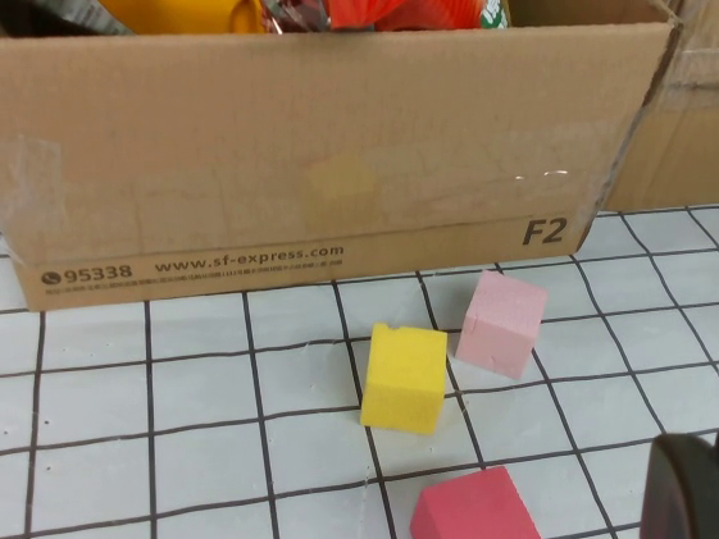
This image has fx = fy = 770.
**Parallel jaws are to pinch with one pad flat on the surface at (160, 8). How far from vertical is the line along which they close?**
85 deg.

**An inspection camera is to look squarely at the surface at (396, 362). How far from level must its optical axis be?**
87 deg.

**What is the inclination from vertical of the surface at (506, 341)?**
1 deg.

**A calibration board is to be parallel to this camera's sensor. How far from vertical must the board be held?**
45 deg.

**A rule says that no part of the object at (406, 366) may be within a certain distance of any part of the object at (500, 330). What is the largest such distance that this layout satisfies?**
0.021 m.

